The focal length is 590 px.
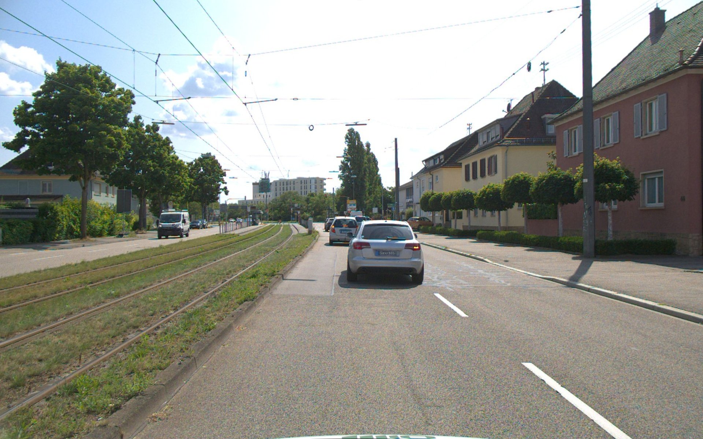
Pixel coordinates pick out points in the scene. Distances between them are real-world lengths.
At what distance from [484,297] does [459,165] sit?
181 ft

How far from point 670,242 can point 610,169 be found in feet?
11.2

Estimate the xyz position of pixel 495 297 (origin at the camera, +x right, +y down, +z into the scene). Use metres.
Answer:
(2.74, 1.53, 11.69)

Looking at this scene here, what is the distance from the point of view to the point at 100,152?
39.3 metres

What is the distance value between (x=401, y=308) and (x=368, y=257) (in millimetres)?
3159

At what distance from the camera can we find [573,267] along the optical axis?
17.9 meters

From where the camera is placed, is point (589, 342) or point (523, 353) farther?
point (589, 342)

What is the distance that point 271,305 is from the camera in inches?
409

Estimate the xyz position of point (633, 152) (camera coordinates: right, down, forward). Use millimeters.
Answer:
(12188, -2658, 26082)

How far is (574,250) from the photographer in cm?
2413

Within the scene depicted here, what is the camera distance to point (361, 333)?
26.1 feet

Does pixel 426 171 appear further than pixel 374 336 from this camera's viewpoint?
Yes

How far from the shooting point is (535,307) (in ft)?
34.3

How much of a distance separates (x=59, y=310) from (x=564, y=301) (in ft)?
29.4

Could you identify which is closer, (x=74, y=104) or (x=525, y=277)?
(x=525, y=277)

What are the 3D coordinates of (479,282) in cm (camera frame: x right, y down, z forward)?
(298, 156, 1446)

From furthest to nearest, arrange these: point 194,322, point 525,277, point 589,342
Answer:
point 525,277 > point 194,322 > point 589,342

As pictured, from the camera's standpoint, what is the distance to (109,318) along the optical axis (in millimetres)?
8968

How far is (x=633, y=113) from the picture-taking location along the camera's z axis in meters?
26.0

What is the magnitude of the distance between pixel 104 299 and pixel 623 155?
77.2 feet

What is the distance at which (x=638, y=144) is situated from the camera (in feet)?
84.2

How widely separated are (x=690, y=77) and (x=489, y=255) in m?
9.78

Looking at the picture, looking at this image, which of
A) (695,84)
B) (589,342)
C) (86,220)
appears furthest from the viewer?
(86,220)
